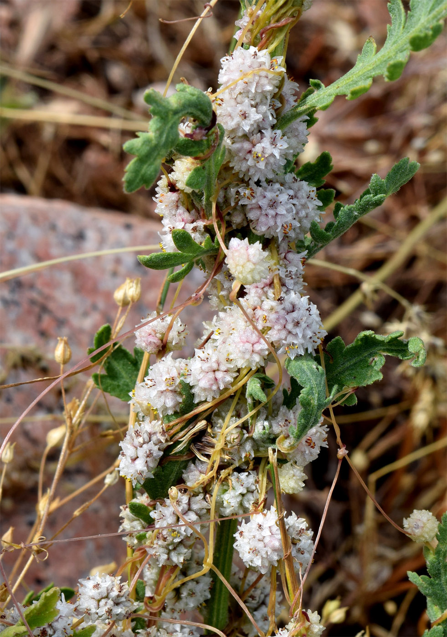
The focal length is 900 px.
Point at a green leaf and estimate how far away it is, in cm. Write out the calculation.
Location: (357, 207)
Endpoints: (299, 251), (416, 162)
Apparent span = sqrt((416 - 299)^2 + (251 - 162)^2) = 147 px
Real span: about 2.0 cm
Depth = focal length * real span / apparent span = 900 * 2.0 / 147 = 12.2 cm
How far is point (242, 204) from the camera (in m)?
0.120
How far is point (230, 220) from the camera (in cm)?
12.1
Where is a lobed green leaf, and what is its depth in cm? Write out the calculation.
Location: (308, 392)
Endpoints: (305, 435), (306, 354)
Apparent span = sqrt((306 - 305)^2 + (435 - 354)^2) = 81 px
Real span: about 1.0 cm
Depth = focal length * real span / apparent span = 900 * 1.0 / 81 = 11.1 cm
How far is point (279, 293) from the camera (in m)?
0.119
